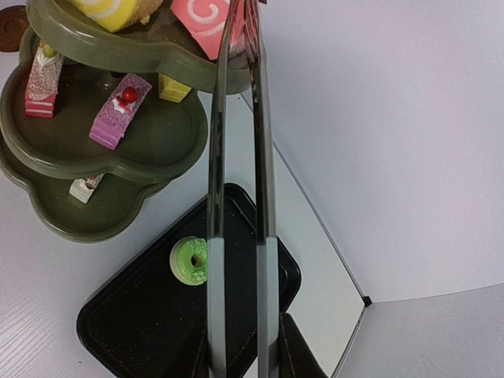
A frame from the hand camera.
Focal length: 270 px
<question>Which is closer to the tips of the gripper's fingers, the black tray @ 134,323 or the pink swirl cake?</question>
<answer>pink swirl cake</answer>
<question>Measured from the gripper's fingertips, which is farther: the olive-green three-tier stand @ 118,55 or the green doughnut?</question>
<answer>green doughnut</answer>
